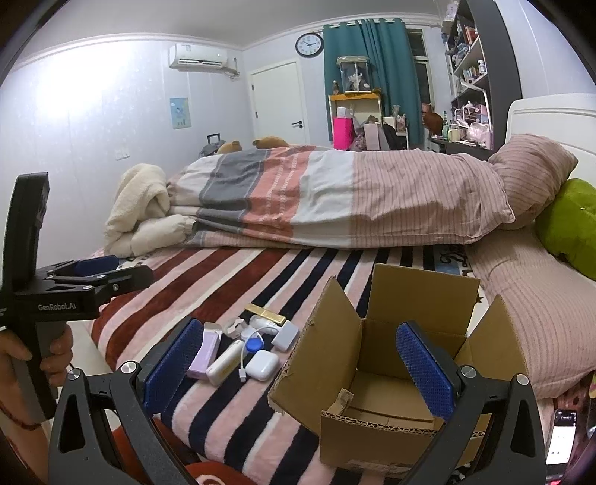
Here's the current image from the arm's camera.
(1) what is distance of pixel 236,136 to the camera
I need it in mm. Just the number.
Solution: 2857
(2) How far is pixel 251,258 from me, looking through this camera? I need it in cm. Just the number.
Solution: 62.4
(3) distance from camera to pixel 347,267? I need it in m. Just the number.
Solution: 0.549
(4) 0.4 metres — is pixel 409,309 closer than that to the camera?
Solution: Yes.
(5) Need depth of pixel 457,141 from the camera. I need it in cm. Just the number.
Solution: 102.5
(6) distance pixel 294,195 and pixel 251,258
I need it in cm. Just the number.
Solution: 21.4
